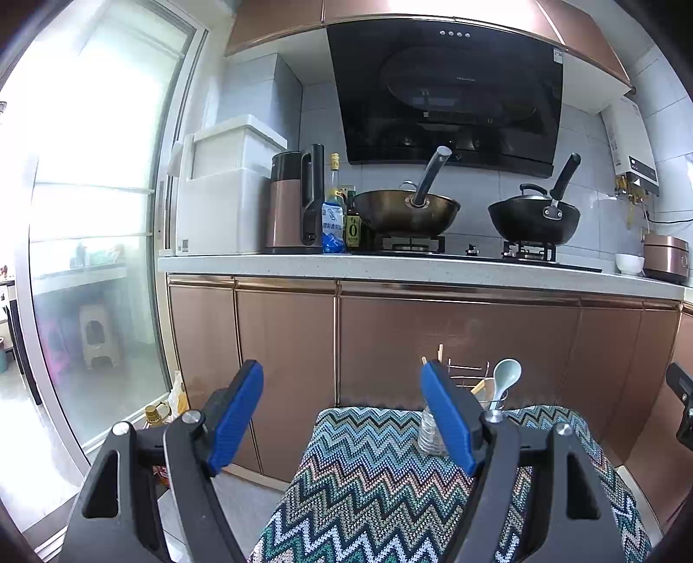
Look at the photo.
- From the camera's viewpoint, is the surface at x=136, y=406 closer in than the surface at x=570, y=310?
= no
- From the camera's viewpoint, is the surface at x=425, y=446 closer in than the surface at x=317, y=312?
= yes
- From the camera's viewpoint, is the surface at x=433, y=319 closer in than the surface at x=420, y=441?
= no
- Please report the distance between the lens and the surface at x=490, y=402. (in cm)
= 37.7
